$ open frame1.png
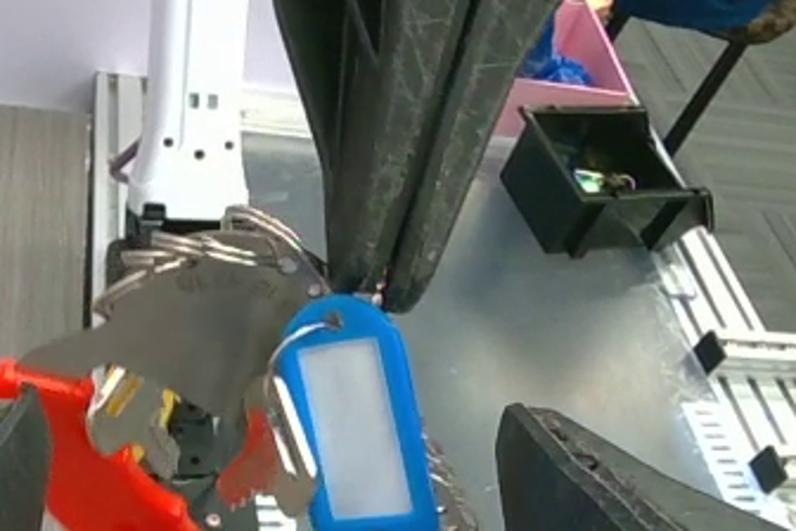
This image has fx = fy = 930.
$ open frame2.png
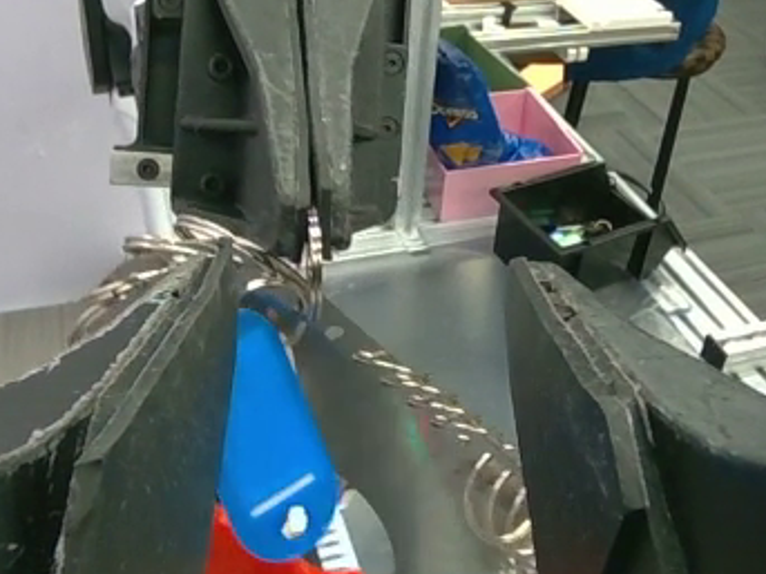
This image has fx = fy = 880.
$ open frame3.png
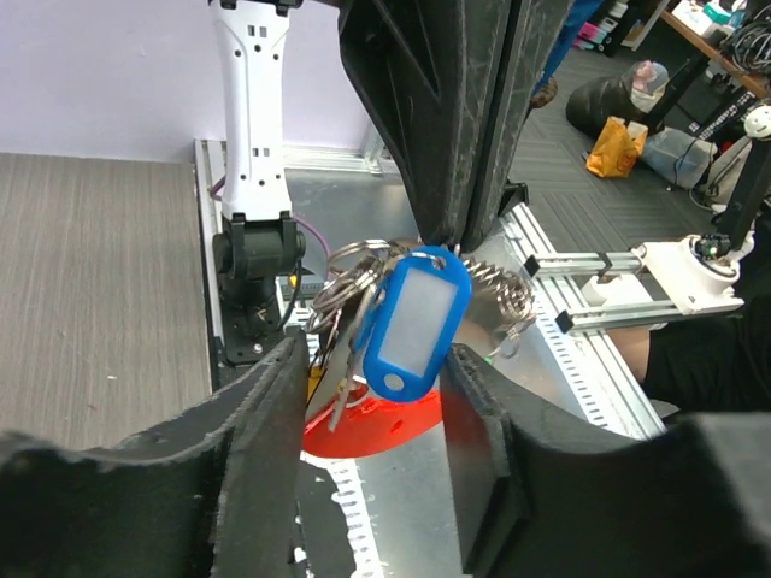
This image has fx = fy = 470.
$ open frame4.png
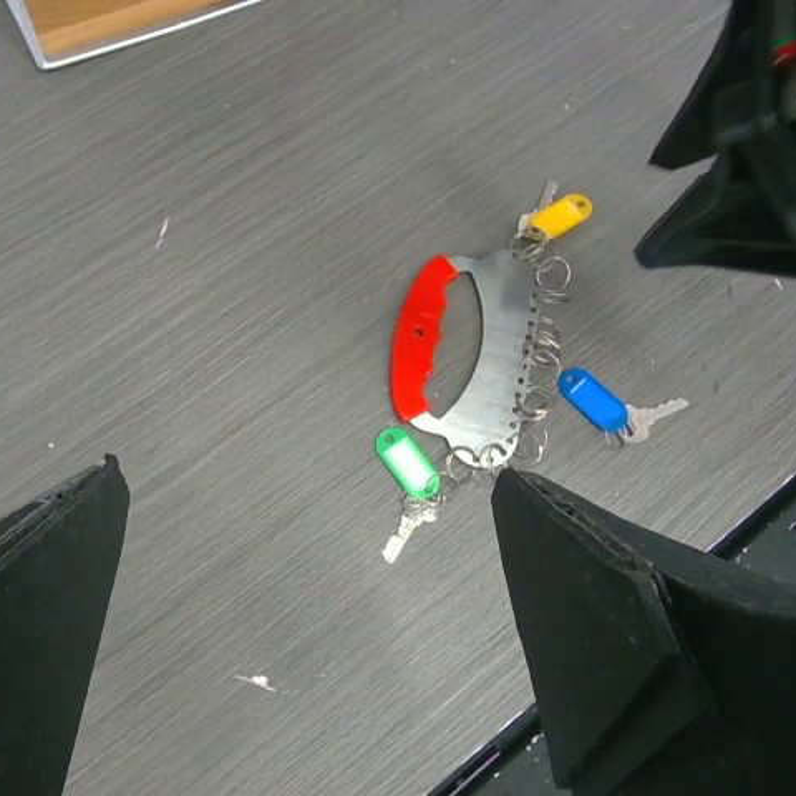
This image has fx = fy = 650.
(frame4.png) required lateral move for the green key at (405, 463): right
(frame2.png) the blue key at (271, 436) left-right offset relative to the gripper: left 1.8 cm
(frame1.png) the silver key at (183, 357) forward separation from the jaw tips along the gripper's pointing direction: 2.0 cm
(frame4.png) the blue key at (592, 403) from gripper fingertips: 30.9 cm
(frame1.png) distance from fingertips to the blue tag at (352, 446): 1.3 cm
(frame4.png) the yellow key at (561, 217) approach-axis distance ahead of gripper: 29.6 cm
